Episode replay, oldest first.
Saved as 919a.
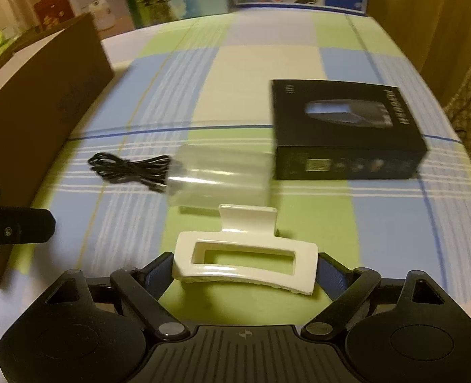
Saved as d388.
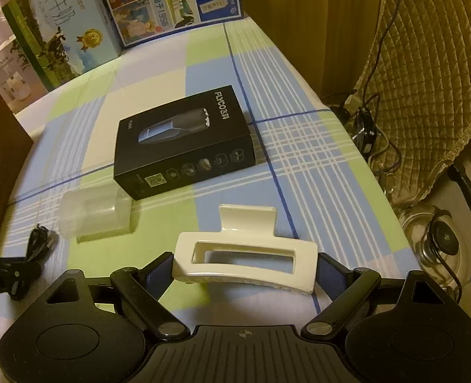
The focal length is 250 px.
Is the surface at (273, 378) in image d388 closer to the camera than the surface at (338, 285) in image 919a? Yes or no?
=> Yes.
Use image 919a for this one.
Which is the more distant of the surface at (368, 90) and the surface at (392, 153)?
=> The surface at (368, 90).
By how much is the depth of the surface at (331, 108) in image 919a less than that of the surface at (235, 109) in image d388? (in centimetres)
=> 4.3 cm.
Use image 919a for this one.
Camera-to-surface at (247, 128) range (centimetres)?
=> 23.5 cm.
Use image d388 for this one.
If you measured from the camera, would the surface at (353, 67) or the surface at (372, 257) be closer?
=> The surface at (372, 257).
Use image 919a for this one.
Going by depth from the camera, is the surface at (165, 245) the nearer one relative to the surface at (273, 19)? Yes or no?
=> Yes.
